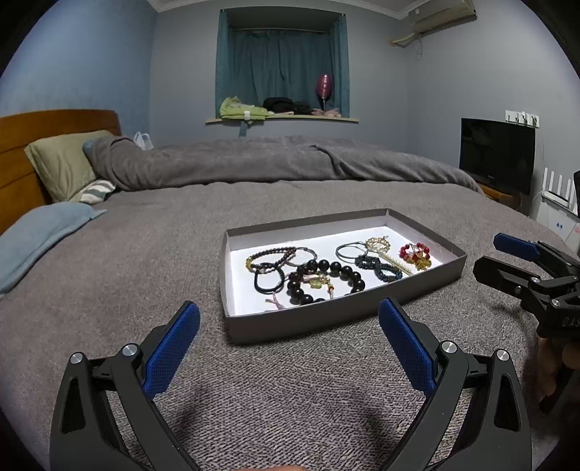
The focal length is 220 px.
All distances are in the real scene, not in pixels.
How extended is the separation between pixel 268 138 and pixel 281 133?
1.05 meters

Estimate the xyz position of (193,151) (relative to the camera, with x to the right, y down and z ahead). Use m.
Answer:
(-0.464, -0.420, 0.938)

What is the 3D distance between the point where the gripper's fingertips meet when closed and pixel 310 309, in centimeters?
5.0

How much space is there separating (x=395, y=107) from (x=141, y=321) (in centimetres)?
290.0

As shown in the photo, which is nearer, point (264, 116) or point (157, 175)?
point (157, 175)

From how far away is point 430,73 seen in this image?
1.52 meters

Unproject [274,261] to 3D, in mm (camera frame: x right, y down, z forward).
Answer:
(-22, 30, 304)

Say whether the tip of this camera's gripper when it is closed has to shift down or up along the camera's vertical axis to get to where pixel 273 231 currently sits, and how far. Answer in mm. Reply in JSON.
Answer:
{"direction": "up", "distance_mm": 47}

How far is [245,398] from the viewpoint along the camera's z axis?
0.12m

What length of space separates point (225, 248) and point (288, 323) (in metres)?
0.15

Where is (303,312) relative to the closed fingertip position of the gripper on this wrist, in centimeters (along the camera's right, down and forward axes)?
(1.1, 2.3, 4.0)

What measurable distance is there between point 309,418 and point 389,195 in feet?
2.02

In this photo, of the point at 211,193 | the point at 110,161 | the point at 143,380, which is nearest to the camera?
the point at 143,380

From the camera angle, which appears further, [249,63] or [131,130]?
[249,63]

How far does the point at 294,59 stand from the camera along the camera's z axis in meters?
2.23

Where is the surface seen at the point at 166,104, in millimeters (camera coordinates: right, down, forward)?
(-1308, -1427, 1770)

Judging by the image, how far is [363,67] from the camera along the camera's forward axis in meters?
1.88

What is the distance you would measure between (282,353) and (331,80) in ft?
9.91

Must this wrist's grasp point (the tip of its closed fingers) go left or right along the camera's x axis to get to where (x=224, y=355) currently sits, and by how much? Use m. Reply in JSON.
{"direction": "left", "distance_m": 0.053}

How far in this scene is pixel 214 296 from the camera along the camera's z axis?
0.23 metres

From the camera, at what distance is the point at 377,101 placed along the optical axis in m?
2.07

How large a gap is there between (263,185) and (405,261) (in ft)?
1.76

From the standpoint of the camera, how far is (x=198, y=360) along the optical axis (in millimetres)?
151

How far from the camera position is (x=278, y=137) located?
1251mm

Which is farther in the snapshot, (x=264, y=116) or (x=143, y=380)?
(x=264, y=116)

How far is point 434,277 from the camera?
0.21m

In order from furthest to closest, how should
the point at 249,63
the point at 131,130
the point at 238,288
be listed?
the point at 249,63
the point at 131,130
the point at 238,288
